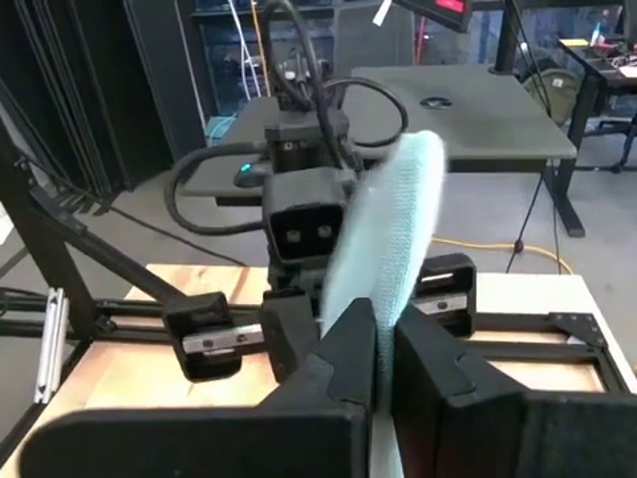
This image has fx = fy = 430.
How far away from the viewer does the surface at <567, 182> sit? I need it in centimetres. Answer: 250.0 cm
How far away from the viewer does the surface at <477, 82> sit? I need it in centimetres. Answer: 112.8 cm
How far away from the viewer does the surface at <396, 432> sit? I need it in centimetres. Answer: 8.7 cm
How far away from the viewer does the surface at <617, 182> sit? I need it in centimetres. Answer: 263.6 cm
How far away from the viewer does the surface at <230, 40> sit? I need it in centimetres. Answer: 305.0 cm
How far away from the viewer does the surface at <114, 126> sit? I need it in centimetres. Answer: 258.0 cm
